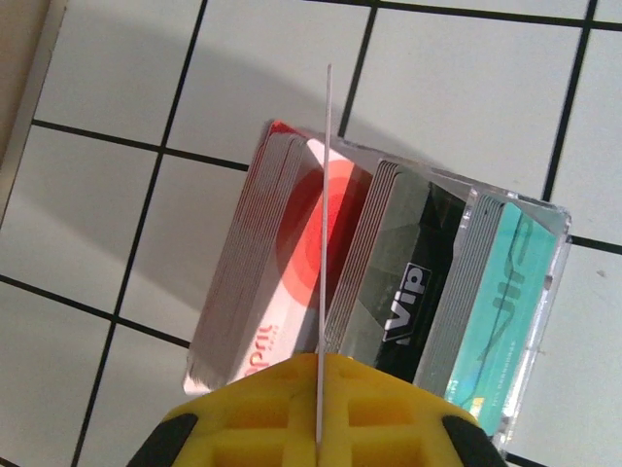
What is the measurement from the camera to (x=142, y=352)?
21.1 cm

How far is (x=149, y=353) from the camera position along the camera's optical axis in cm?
21.0

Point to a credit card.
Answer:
(323, 213)

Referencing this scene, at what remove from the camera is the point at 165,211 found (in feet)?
0.710

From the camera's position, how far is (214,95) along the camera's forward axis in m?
0.217

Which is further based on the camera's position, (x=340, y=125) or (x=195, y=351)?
(x=340, y=125)

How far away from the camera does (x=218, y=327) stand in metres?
0.123

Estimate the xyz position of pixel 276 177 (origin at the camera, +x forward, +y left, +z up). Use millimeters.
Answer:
(120, 10, 18)

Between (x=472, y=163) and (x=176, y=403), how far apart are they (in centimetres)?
19.5

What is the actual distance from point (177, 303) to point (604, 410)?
206 mm

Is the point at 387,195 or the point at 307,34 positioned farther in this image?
the point at 307,34

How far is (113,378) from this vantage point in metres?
0.213

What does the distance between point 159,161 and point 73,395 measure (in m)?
0.143

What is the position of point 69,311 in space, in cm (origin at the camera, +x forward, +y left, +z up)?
(22.4, 14.1, -4.5)

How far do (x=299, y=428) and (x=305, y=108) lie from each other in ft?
0.569

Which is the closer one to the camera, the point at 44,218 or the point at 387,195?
the point at 387,195

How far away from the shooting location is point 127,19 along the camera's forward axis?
0.235m

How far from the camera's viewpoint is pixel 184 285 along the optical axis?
209mm
